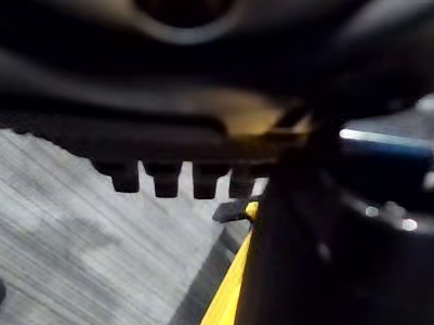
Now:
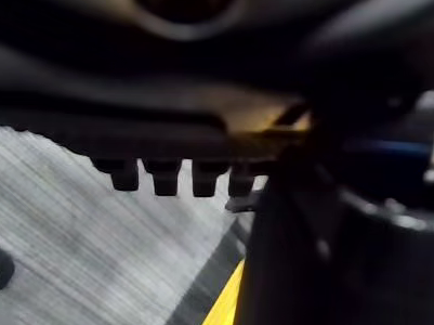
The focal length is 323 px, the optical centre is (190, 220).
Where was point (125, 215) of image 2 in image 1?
[114, 232]
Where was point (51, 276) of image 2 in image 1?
[42, 297]
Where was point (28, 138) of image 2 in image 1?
[15, 162]
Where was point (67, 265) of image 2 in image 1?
[59, 285]
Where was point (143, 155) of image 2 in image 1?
on the gripper
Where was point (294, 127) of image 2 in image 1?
on the gripper
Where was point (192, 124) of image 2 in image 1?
on the gripper
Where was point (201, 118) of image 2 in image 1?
on the gripper
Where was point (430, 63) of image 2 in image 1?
on the gripper
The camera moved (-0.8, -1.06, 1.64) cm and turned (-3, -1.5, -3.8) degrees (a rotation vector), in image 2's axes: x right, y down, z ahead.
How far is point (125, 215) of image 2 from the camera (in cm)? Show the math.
Same point in image 1: (114, 232)
Lens distortion: small
With the camera's turn undone = (114, 232) rotated by (3, 1.5, 3.8) degrees = (123, 210)
Parallax in y = 210 - 215 = -5 px, too small to triangulate
Estimated depth ~ 67.3 cm
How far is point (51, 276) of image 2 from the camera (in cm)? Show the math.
Same point in image 1: (42, 297)
Lens distortion: small
With the camera's turn undone = (42, 297) rotated by (3, 1.5, 3.8) degrees = (49, 269)
Parallax in y = 269 - 276 = -7 px, too small to triangulate
Estimated depth ~ 59.6 cm
